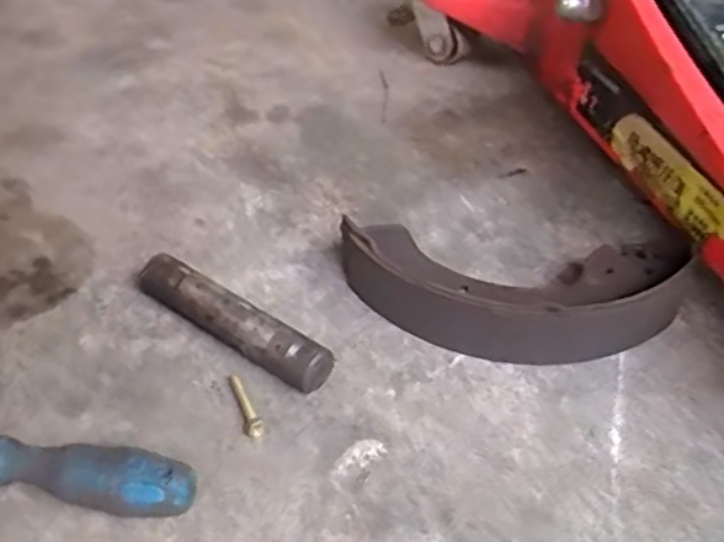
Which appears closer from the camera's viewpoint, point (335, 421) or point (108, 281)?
point (335, 421)

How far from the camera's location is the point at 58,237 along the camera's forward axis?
0.48 metres

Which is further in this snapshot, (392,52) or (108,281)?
(392,52)

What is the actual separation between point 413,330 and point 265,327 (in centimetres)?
8.4

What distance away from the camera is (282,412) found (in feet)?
1.24

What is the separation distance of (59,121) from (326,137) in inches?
8.18

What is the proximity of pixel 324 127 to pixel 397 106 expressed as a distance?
6.8 centimetres

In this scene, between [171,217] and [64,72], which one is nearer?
[171,217]

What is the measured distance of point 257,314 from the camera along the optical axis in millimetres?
399

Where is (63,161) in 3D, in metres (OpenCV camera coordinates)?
(-0.217, -0.079, 0.544)

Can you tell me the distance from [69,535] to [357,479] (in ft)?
0.43

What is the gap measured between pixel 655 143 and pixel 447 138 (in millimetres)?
157

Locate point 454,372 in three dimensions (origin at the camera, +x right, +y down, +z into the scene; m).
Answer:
(0.050, 0.055, 0.402)

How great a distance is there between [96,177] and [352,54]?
0.863 feet

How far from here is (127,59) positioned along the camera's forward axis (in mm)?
670

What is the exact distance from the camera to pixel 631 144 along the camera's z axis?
0.51m

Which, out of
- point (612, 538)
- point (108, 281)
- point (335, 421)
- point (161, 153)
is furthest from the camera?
point (161, 153)

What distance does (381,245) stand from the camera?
1.380 feet

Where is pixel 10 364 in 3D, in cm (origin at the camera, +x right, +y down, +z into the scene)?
(-19.0, 5.0, 40.4)

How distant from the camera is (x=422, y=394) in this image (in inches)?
15.33

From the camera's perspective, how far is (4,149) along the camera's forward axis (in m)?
0.55

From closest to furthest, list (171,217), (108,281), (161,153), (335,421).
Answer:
1. (335,421)
2. (108,281)
3. (171,217)
4. (161,153)

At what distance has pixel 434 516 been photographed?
0.34m
